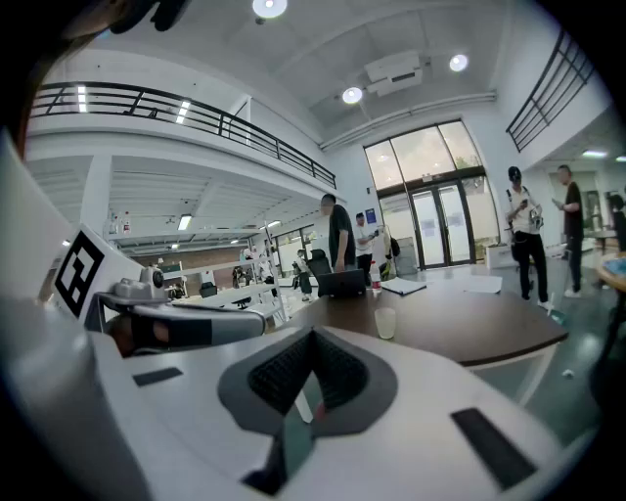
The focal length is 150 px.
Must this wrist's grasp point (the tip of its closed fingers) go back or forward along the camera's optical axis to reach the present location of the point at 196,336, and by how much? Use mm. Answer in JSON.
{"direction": "back", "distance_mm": 29}

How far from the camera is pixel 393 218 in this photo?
389.3 cm

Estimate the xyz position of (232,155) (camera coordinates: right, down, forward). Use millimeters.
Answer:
(-1132, -1341, 1664)

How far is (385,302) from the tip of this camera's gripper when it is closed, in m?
0.796

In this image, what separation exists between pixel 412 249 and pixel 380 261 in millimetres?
1032

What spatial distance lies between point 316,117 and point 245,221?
365.0cm

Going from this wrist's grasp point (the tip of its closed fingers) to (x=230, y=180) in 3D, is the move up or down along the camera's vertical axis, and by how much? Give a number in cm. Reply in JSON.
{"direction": "up", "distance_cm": 108.0}

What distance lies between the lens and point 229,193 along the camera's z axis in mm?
2487

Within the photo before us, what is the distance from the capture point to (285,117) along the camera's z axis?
116.26 inches

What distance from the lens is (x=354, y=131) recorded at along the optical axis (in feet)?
11.661

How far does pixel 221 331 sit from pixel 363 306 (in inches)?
31.78

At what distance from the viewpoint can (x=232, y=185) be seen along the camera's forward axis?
2264 millimetres

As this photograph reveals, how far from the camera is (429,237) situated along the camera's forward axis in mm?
3396

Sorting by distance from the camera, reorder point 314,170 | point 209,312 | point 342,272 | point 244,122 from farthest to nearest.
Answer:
point 314,170
point 244,122
point 342,272
point 209,312

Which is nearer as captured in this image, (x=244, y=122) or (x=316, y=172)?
(x=244, y=122)

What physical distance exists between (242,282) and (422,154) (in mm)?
7269

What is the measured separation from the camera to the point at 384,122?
315.3 centimetres

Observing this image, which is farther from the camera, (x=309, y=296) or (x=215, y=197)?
(x=309, y=296)

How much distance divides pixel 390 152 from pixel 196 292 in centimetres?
806.7

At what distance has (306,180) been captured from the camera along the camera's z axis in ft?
8.968

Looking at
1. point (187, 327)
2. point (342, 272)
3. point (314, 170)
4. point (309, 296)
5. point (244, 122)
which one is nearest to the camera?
point (187, 327)

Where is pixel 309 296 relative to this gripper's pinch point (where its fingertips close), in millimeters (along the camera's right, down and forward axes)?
(-130, 1198, 3911)

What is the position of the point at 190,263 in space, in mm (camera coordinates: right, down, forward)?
(-4651, 428, 4564)

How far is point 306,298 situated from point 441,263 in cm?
384.3

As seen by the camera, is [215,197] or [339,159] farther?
[339,159]

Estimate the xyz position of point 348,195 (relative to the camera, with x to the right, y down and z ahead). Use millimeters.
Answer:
(1038, -1733, 4250)

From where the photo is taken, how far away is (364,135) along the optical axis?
3600mm
